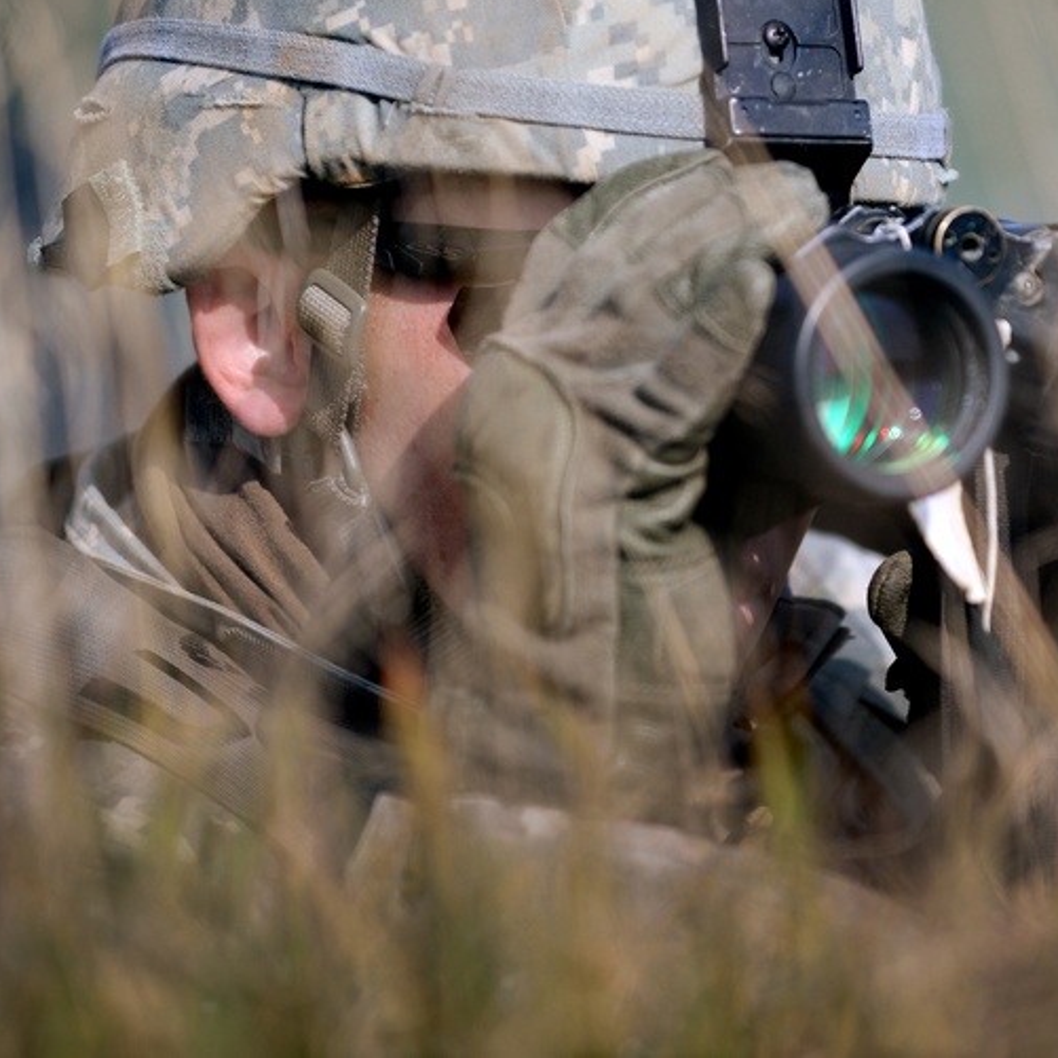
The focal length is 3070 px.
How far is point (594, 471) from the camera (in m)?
0.78
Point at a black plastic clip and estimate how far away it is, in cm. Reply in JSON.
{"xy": [776, 28], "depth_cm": 91.1}
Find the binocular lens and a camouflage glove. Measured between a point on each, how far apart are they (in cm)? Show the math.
Binocular lens: at (879, 376), depth ≈ 77.3 cm
Camouflage glove: at (615, 476), depth ≈ 78.4 cm
Offset in the image plane ≈ 7.2 cm
Depth offset = 78.4 - 77.3 = 1.1 cm
Total distance = √(offset in the image plane² + depth offset²) = √(7.2² + 1.1²) = 7.3 cm
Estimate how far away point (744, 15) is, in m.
0.91
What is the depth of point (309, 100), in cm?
91.3
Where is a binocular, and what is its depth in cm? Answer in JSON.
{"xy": [991, 286], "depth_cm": 81.4}
